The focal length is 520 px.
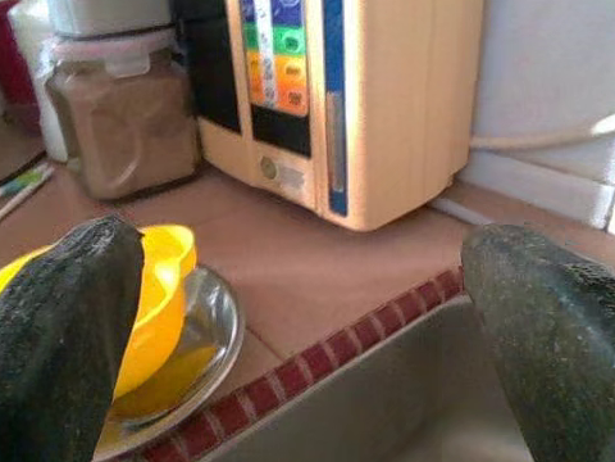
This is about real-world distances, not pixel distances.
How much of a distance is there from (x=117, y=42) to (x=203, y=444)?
1.081 ft

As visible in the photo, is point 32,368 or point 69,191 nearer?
point 32,368

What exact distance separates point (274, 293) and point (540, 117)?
24.6 centimetres

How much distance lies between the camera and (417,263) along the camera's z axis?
368 mm

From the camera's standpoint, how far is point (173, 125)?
0.461 meters

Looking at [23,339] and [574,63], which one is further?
[574,63]

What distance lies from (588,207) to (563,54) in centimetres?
11.5

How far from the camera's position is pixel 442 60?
35.4 centimetres

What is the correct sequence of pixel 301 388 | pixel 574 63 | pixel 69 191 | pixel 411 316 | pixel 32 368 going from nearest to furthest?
1. pixel 32 368
2. pixel 301 388
3. pixel 411 316
4. pixel 574 63
5. pixel 69 191

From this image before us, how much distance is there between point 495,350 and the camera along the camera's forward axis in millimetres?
90

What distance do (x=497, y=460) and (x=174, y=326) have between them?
27.4cm

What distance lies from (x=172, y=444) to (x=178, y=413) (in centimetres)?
2.6

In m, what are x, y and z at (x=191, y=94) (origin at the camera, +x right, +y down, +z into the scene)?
(-0.109, -0.128, 0.467)

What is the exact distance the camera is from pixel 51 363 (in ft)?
0.198

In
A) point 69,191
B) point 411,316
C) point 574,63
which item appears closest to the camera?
point 411,316

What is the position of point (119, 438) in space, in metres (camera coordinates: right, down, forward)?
(-0.083, 0.091, 0.221)

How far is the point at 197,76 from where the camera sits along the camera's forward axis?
45.2 cm

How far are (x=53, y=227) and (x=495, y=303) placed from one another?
43.5 cm

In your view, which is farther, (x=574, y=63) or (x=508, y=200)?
(x=508, y=200)

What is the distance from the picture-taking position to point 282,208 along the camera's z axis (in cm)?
44.5

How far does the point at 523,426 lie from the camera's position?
82 millimetres

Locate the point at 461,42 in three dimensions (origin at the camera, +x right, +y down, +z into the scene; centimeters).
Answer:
(10.9, -13.5, 36.7)

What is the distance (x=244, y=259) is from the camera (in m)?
0.380
